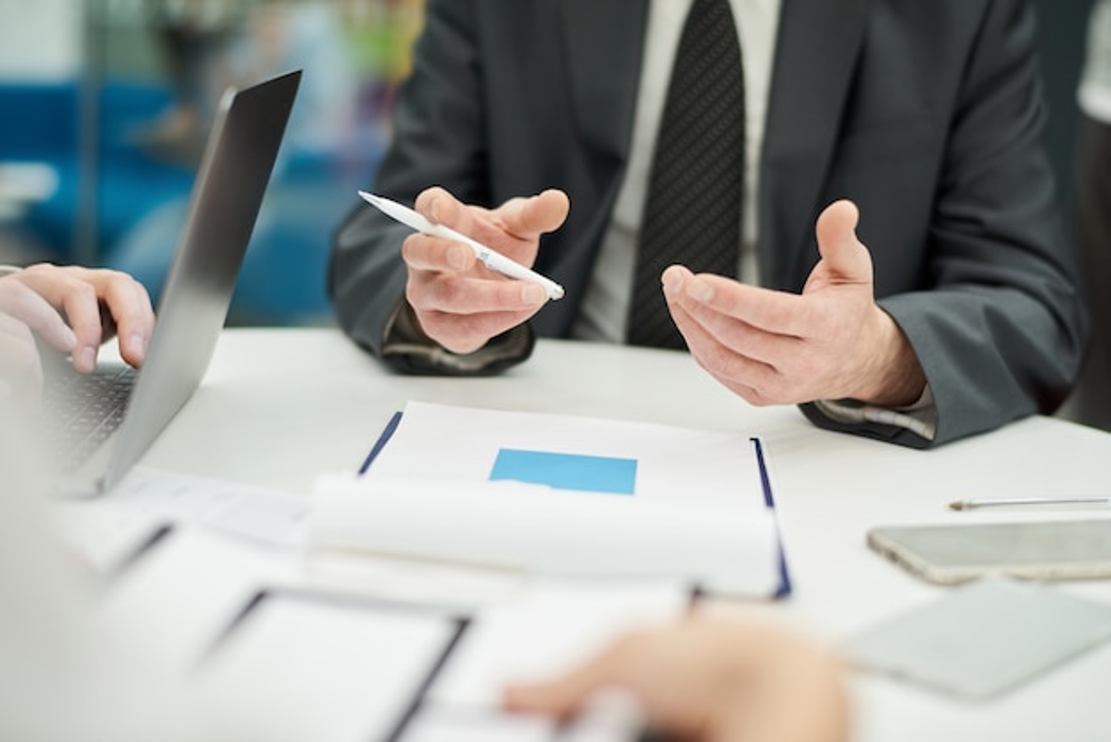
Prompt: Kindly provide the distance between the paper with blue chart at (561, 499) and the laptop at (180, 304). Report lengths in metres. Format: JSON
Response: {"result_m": 0.3}

